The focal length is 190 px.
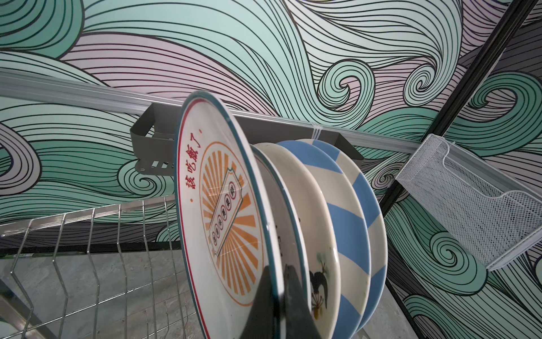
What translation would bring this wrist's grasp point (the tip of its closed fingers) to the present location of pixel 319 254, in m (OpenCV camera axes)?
(0.029, 0.006, 0.036)

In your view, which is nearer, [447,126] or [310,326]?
[310,326]

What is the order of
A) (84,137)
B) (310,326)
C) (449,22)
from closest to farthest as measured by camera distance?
(310,326) → (84,137) → (449,22)

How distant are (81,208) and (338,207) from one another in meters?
0.611

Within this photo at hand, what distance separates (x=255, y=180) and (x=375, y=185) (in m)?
0.684

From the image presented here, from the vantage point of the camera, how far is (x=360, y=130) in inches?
20.60

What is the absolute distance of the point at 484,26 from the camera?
0.439m

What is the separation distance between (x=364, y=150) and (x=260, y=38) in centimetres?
39.8

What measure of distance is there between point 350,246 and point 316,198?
45 mm

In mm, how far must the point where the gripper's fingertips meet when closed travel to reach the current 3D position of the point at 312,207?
55

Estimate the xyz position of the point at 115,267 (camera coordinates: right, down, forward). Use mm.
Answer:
(-403, 232, 468)

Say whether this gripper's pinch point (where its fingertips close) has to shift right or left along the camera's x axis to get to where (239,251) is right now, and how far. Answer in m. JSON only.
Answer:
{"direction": "left", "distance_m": 0.028}

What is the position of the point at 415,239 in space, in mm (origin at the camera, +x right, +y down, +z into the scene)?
(438, 219, 612)

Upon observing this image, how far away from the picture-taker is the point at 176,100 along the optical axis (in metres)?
0.377

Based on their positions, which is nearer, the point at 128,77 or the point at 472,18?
the point at 128,77

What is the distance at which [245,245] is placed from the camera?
0.133 meters

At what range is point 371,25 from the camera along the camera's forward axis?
389 millimetres

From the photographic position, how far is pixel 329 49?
396 millimetres

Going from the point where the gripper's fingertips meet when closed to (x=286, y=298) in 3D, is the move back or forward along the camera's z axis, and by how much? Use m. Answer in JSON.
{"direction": "back", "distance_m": 0.023}

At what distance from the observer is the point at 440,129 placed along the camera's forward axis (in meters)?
0.548

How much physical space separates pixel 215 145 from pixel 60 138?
17.55 inches

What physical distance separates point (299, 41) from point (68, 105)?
44.2 centimetres

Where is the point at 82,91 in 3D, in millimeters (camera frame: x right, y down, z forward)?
(-333, -120, 322)

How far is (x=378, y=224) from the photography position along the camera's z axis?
0.510 ft

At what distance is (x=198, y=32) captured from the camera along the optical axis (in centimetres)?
33.3

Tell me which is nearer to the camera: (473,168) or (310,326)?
(310,326)

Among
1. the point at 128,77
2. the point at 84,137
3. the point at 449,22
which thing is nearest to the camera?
the point at 128,77
